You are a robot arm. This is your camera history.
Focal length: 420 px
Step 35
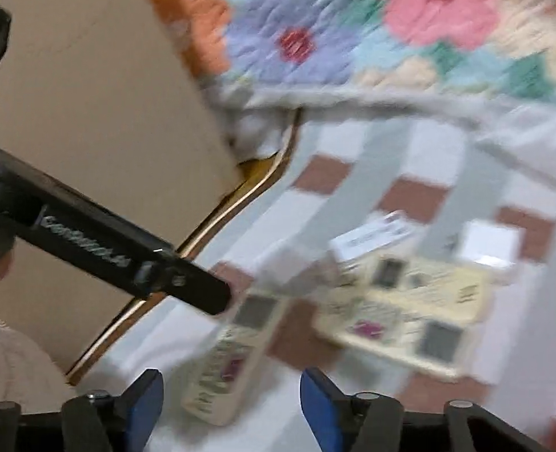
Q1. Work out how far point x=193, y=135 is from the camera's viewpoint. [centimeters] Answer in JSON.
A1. {"estimate_cm": 52.5}

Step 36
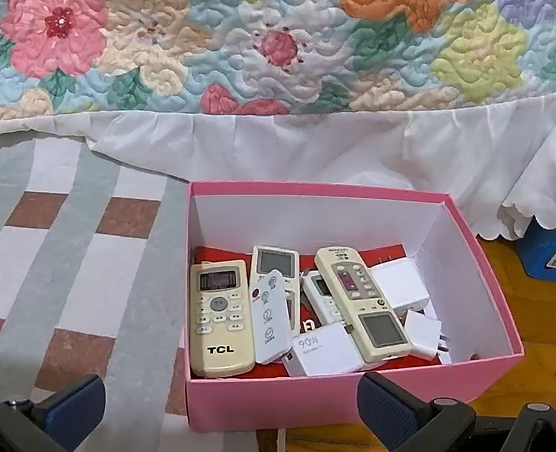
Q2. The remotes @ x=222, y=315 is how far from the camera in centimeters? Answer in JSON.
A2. {"estimate_cm": 36.4}

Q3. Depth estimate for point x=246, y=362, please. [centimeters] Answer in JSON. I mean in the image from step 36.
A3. {"estimate_cm": 33.4}

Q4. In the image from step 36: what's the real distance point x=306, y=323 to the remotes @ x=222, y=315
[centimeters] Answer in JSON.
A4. {"estimate_cm": 9.4}

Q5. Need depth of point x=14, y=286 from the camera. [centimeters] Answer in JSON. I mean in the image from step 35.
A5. {"estimate_cm": 38.0}

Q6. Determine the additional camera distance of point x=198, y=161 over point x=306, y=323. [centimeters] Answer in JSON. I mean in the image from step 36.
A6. {"estimate_cm": 11.0}

